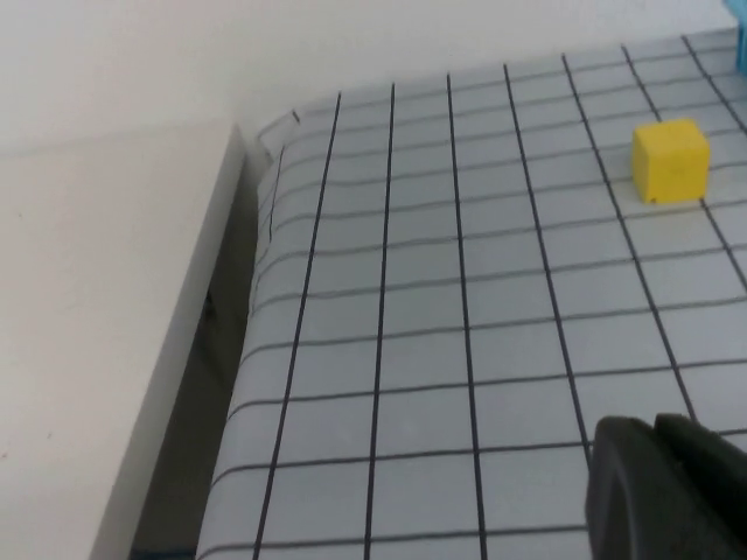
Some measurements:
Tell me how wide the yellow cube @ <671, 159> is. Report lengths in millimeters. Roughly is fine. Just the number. 47
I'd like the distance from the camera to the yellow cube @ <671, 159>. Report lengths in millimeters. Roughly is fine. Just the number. 441
